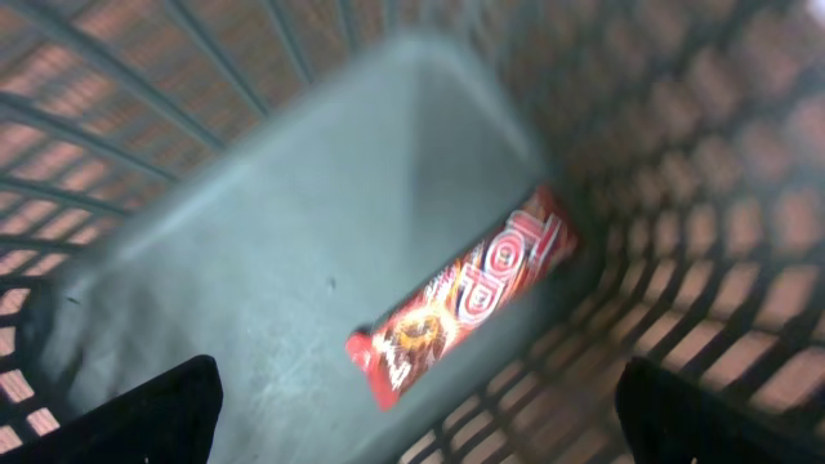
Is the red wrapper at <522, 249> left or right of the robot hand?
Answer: Looks like right.
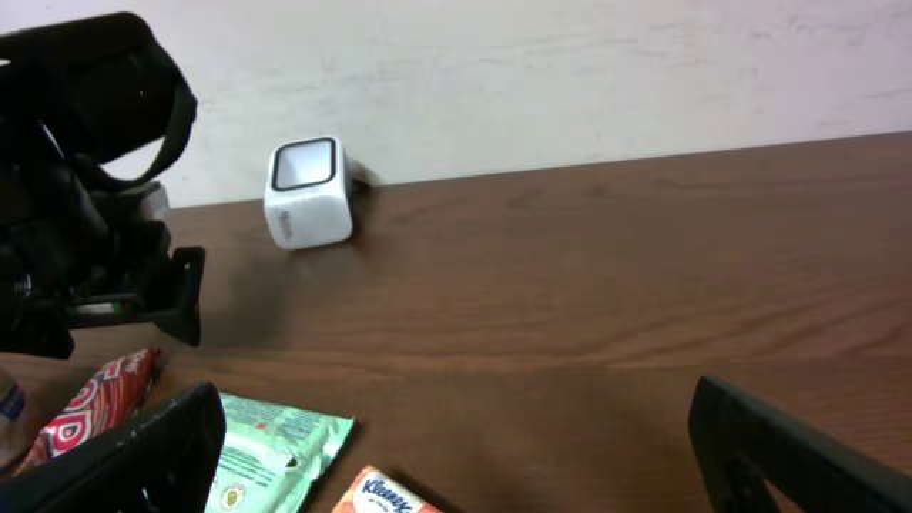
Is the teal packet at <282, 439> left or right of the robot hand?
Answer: Looks like left.
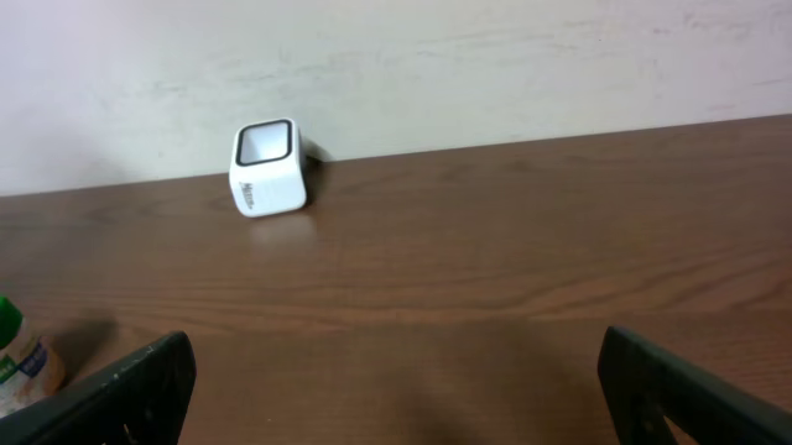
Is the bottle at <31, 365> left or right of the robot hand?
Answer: Looks like left.
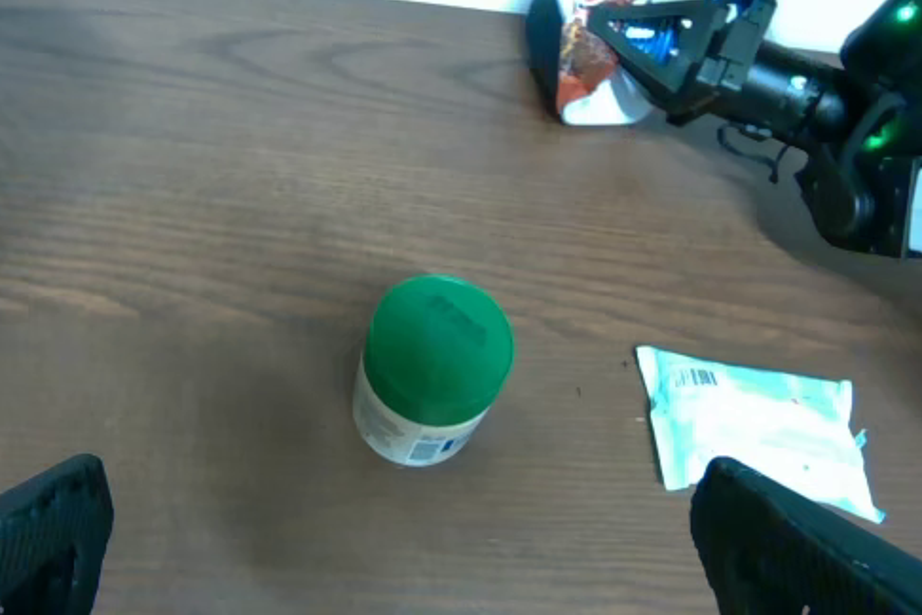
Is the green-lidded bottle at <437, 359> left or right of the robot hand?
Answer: Looks like right.
